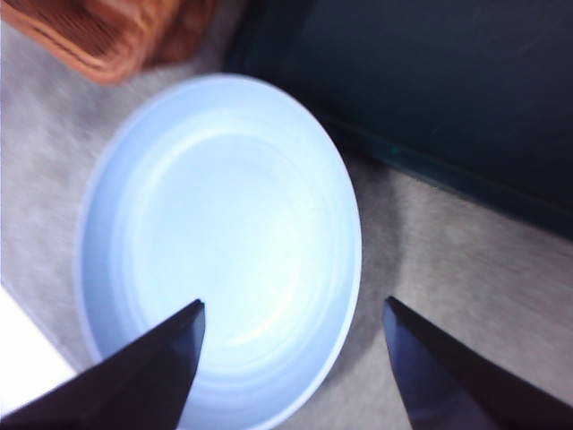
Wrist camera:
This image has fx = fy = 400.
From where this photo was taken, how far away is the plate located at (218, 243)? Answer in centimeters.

Approximately 24.6 centimeters.

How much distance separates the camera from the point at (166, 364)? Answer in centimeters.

Approximately 9.2 centimeters.

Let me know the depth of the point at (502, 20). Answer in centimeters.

It's roughly 18.3 centimeters from the lens.

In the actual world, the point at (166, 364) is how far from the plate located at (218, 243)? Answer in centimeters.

Estimated: 15.6 centimeters.

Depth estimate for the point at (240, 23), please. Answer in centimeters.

Depth: 25.5 centimeters.

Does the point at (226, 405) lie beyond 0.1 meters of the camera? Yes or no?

Yes

